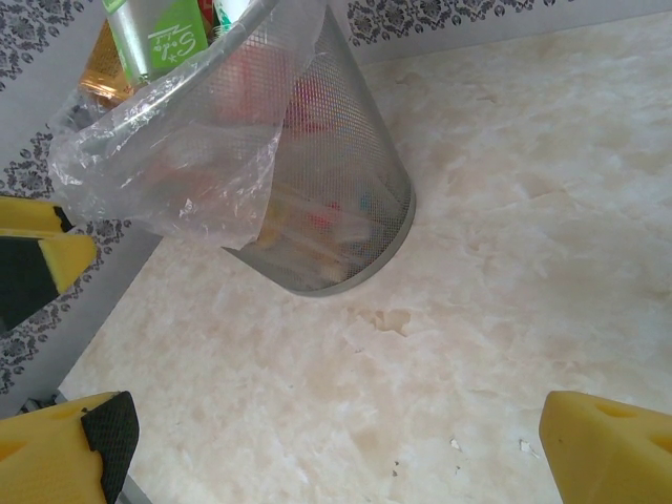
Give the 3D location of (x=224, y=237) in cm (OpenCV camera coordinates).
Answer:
(-9.0, -1.5, 33.3)

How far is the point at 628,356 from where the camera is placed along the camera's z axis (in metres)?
0.297

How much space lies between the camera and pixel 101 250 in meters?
0.740

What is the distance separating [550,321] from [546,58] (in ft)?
1.137

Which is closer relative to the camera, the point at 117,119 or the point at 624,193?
the point at 117,119

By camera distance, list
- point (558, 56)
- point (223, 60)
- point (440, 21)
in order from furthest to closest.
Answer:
1. point (440, 21)
2. point (558, 56)
3. point (223, 60)

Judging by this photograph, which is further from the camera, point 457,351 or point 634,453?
point 457,351

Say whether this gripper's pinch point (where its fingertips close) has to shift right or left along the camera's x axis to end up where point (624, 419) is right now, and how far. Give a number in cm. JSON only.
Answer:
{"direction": "right", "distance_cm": 5.2}

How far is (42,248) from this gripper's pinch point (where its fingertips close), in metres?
0.222

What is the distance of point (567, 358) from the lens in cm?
31.6

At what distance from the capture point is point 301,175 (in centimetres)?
33.5

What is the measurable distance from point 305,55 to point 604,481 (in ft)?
0.987

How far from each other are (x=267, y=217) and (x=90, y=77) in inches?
6.70

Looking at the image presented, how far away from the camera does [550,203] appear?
0.394 m

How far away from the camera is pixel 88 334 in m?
0.744

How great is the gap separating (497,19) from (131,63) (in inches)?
18.69

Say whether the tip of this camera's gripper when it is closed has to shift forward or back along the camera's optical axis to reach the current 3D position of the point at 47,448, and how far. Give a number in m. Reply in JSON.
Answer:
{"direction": "back", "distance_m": 0.026}

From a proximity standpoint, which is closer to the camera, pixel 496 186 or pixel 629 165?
pixel 629 165

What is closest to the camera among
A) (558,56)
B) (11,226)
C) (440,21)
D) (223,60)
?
(223,60)

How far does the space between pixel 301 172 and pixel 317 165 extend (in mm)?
16

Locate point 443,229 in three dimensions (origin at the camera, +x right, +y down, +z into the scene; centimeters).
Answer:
(11.5, -2.9, 44.2)

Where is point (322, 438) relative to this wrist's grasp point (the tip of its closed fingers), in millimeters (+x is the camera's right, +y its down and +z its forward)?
(-13, 134, 290)

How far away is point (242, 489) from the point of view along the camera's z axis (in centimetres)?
39.6

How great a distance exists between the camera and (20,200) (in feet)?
1.045

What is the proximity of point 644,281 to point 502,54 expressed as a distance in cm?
36.8

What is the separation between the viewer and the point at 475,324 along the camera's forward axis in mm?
368

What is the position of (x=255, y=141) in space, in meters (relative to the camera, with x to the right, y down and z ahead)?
(-0.057, -0.082, 0.294)
